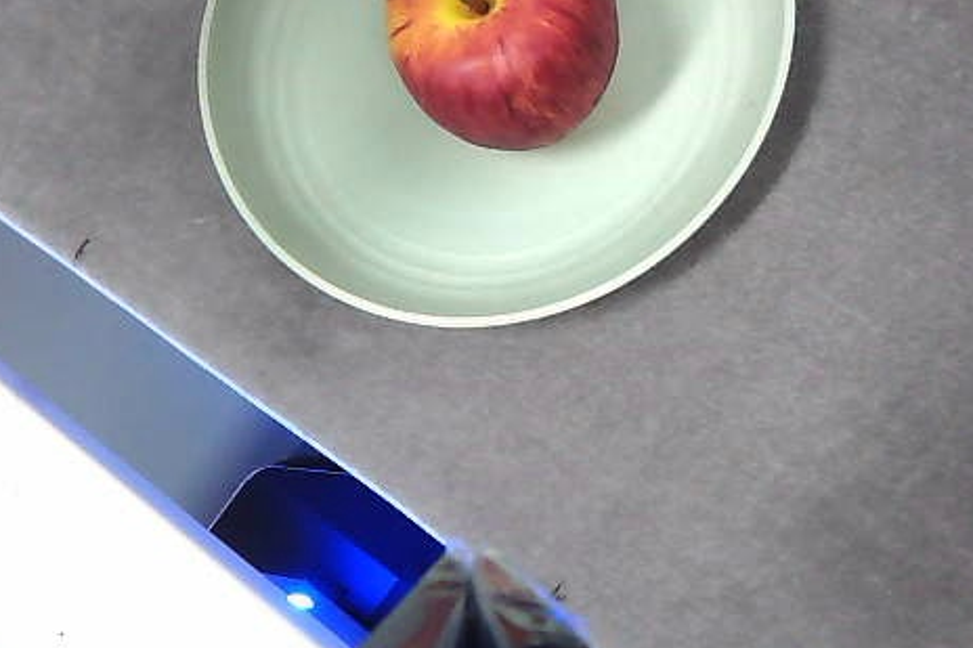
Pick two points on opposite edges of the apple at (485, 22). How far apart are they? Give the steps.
True span ≈ 6.8 cm
Edge pixels: (386, 22), (617, 22)
Apparent span = 617 − 386 = 231 px
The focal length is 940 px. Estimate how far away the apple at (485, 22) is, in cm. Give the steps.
Depth = focal length × true span / apparent span = 940 × 6.8 / 231 = 27.7 cm
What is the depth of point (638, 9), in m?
0.329
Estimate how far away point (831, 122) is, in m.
0.311
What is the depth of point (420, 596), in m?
0.113
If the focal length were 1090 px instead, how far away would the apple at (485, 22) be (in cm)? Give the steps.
Depth = focal length × true span / apparent span = 1090 × 6.8 / 231 = 32.1 cm
